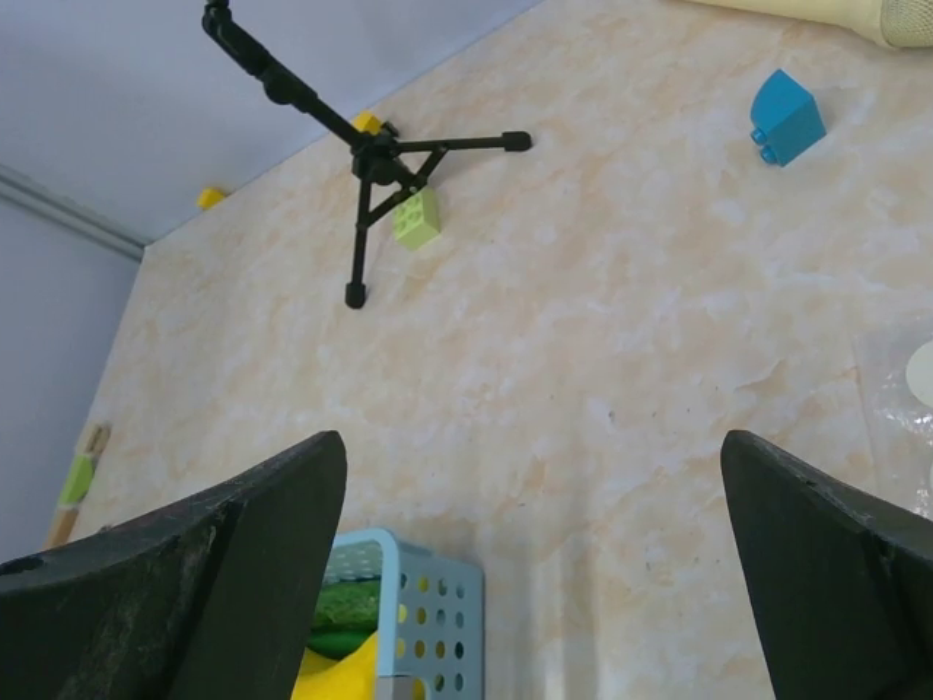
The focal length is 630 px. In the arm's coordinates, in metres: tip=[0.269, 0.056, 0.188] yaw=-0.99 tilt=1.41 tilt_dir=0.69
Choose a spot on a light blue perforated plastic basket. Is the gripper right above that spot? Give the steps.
Light blue perforated plastic basket: pixel (432, 604)
Where the gripper would land: (763, 565)
Offset right in the image ~ -0.146 m
Offset up in the image ~ -0.012 m
Image right, in the arm's axes = (cos(yaw), sin(yaw)) = (cos(-0.99), sin(-0.99)) = (0.549, -0.836)
Image up, in the arm's axes = (-sin(yaw), cos(yaw)) = (0.836, 0.549)
Move = offset right * image right + offset up * image up = -0.146 * (0.549, -0.836) + (-0.012) * (0.836, 0.549) = (-0.090, 0.115) m
Goal = tip + move = (0.269, 0.056) + (-0.090, 0.115) = (0.179, 0.171) m
Length of the move = sqrt((-0.090)**2 + 0.115**2) = 0.146 m
Lined up (within 0.02 m)? 0.146 >= 0.02, so no
